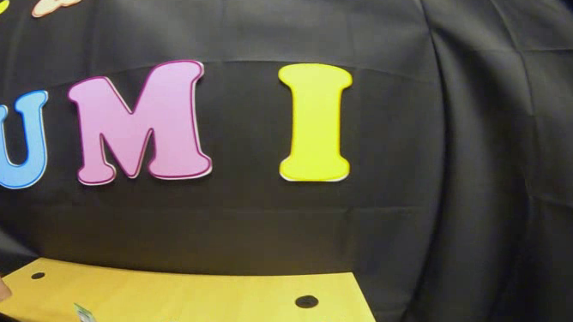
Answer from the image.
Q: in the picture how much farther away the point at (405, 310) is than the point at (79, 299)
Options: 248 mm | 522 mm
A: 248 mm
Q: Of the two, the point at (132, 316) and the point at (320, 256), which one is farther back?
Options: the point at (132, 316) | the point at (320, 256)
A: the point at (320, 256)
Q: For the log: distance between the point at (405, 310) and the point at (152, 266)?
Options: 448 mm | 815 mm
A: 815 mm
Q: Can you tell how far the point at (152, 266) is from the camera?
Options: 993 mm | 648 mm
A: 648 mm
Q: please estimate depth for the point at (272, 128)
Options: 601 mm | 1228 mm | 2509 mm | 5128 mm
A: 601 mm
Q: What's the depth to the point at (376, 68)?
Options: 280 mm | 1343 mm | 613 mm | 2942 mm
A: 613 mm
